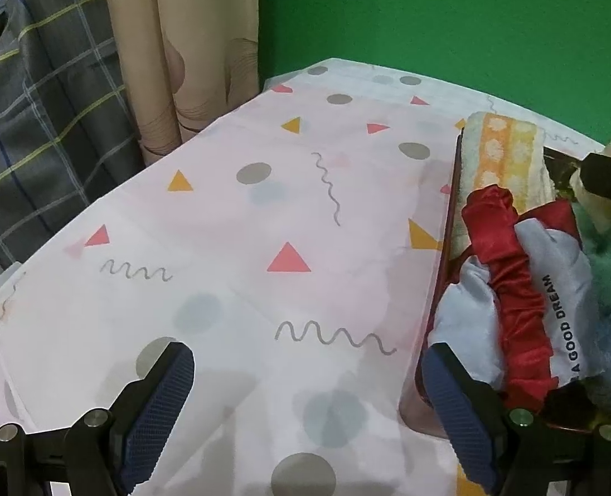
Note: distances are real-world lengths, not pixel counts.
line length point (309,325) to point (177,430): 3.8 inches.
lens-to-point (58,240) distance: 10.2 inches.
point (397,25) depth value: 16.7 inches.
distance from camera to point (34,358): 7.2 inches.
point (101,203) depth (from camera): 11.3 inches.
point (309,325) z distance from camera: 7.8 inches.
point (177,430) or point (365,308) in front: Point (177,430).
